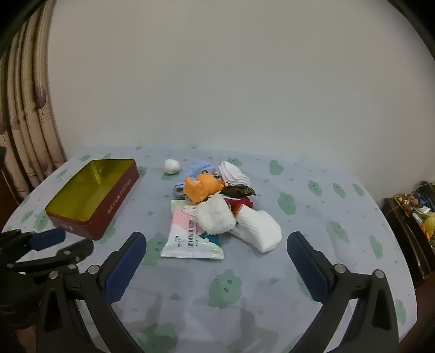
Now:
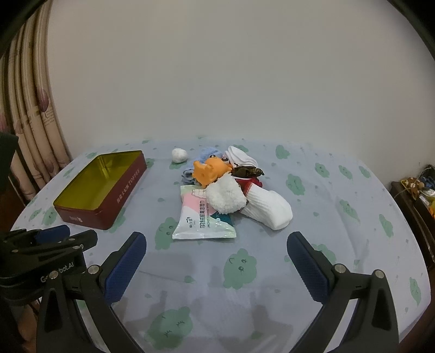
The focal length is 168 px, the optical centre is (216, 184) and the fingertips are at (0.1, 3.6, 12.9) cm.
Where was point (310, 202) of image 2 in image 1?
[301, 223]
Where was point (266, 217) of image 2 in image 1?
[254, 239]
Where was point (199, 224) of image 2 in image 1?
[188, 244]
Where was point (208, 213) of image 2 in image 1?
[197, 232]
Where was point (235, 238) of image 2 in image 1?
[222, 258]
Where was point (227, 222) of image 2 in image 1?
[215, 243]
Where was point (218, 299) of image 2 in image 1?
[204, 316]
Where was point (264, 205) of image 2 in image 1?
[252, 227]
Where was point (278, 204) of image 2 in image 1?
[267, 227]
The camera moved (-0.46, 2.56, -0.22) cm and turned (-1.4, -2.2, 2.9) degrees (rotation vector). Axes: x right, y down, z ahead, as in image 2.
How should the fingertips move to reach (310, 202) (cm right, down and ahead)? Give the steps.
Same point in image 1: (301, 223)
Lens distortion: too large to triangulate
Depth ≈ 30.2 cm
Right of the camera ≈ 19.0 cm
Down from the camera ≈ 3.7 cm
From the fingertips = (right, down, depth) − fingertips = (19.0, 3.7, 30.2) − (0.1, 3.6, 12.9) = (18.9, 0.1, 17.3) cm
Between the fingers? no
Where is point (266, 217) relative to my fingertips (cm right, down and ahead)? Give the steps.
Same point in image 1: (254, 239)
Lens distortion: too large to triangulate
Depth ≈ 25.2 cm
Right of the camera ≈ 7.7 cm
Down from the camera ≈ 5.1 cm
From the fingertips = (right, down, depth) − fingertips = (7.7, 5.1, 25.2) − (0.1, 3.6, 12.9) = (7.6, 1.5, 12.3) cm
Between the fingers? no
